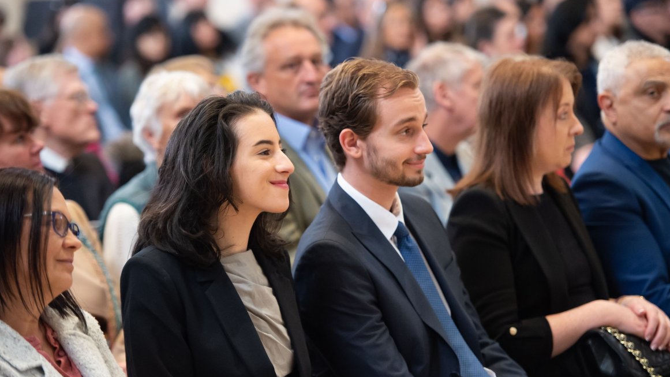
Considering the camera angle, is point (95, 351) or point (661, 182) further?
point (661, 182)

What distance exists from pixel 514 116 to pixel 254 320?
182 cm

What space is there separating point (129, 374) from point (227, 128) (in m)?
0.69

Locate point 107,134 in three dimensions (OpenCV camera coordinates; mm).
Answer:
(-1906, -453, 13825)

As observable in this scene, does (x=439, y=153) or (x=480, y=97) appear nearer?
(x=480, y=97)

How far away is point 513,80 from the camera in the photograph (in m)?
5.94

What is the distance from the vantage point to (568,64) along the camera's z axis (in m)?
6.18

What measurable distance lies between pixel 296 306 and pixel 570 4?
8.83 m

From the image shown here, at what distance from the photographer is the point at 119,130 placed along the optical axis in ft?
45.1

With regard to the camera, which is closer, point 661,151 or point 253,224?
point 253,224

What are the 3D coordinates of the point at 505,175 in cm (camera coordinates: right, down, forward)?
(61, -5, 586)

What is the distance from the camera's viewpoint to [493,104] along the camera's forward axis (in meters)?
5.97

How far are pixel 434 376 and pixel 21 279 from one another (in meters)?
1.50

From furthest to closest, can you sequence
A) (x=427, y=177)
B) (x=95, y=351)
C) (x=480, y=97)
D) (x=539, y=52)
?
(x=539, y=52) > (x=427, y=177) > (x=480, y=97) > (x=95, y=351)

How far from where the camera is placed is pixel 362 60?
202 inches

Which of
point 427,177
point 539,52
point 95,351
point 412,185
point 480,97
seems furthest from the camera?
point 539,52

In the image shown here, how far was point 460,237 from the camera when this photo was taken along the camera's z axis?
18.9 ft

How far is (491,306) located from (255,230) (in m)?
1.25

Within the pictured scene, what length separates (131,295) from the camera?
4108mm

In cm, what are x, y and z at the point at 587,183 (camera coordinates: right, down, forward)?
(97, -2, 639)

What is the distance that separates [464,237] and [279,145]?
4.48 ft

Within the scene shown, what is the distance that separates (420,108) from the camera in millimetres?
5012

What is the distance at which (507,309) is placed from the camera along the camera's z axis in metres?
5.56
